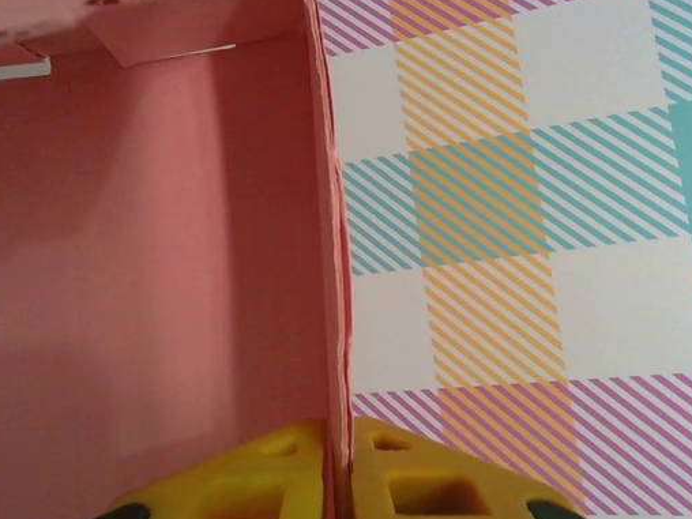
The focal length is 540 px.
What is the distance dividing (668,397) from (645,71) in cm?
21.0

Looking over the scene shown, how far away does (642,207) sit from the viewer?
13.79 inches

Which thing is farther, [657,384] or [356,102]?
[356,102]

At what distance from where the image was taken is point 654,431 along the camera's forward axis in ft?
1.121

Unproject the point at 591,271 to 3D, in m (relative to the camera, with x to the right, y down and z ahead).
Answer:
(0.162, 0.008, 0.357)

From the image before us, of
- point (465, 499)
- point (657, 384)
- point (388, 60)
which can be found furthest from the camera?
point (388, 60)

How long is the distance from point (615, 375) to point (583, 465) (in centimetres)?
6.2

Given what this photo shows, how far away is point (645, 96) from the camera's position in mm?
353

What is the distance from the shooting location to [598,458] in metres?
0.350

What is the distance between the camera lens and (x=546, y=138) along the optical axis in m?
0.368

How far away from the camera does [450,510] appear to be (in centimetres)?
7.3

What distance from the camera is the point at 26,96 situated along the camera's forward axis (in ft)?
0.373

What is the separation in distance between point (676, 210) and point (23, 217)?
0.364 metres

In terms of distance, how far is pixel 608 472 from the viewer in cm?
34.8

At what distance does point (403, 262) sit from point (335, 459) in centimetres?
31.4

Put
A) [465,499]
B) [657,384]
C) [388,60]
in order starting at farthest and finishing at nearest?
[388,60] > [657,384] > [465,499]

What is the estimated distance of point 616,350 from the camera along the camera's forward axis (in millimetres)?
350

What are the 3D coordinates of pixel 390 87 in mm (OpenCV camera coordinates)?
(33, -129, 398)

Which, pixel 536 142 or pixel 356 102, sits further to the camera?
pixel 356 102

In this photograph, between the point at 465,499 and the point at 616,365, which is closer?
the point at 465,499

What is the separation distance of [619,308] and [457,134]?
159 mm

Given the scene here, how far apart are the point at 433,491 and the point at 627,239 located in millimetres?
331

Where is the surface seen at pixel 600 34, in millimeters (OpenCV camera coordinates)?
(172, -153, 363)
